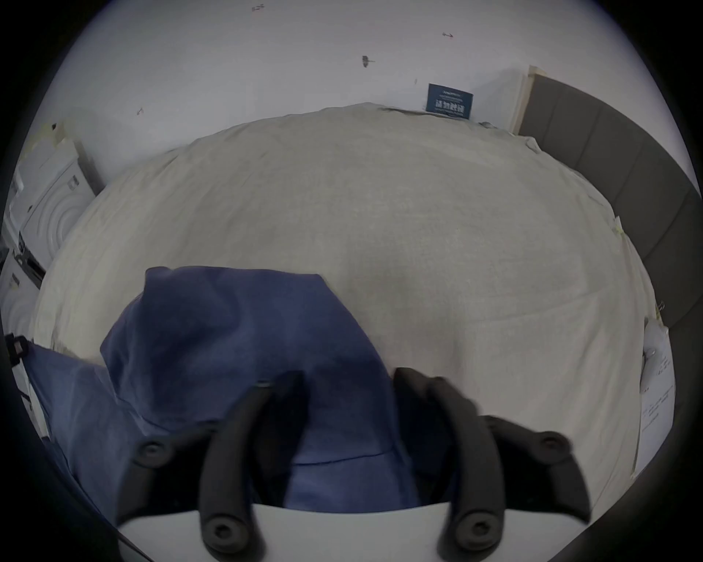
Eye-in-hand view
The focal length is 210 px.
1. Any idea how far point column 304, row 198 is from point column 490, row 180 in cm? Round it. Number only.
26
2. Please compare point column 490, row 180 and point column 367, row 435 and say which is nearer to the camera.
point column 367, row 435
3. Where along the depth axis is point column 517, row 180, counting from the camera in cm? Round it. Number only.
24
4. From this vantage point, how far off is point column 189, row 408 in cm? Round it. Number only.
10
